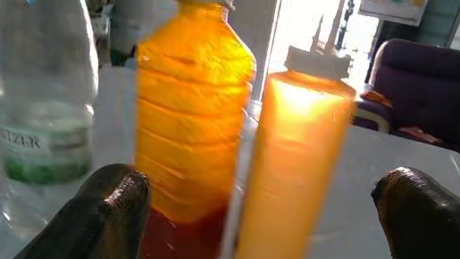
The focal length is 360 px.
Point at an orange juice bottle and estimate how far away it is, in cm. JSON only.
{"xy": [196, 72], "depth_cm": 19.1}
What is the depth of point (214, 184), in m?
0.222
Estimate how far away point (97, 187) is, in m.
0.079
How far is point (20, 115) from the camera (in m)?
0.226
